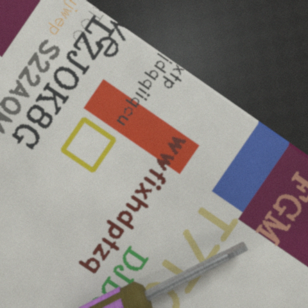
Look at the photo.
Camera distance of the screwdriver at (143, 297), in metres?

Roughly 0.137 metres from the viewpoint.

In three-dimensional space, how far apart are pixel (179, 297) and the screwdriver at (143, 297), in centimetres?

Somewhere around 2.4 centimetres.

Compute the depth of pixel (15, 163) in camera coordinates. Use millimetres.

Maybe 147 millimetres.

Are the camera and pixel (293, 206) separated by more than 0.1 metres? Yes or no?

Yes.

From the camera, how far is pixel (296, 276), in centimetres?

It's roughly 15.5 centimetres from the lens.

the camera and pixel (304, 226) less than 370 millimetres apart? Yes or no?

Yes.

